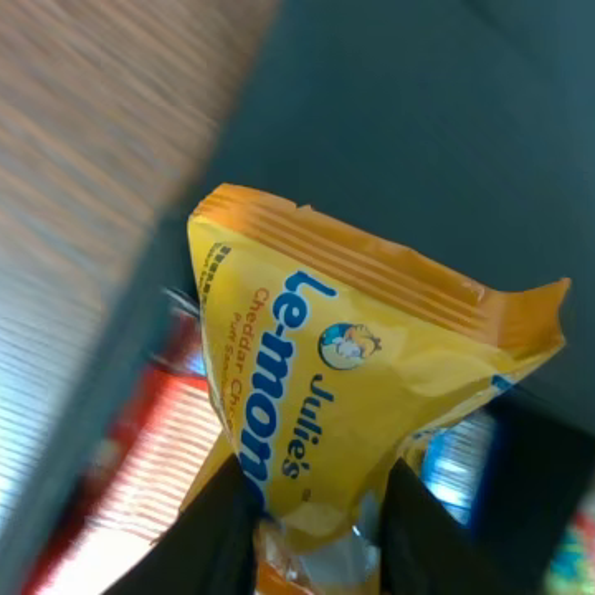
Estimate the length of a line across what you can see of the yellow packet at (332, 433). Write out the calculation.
Real span ≈ 4.9 cm
Endpoints: (298, 554), (388, 241)
Span in pixels = √((388 − 298)² + (554 − 241)²) = 326 px
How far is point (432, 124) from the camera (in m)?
0.265
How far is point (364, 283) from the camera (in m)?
0.075
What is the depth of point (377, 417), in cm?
7.4
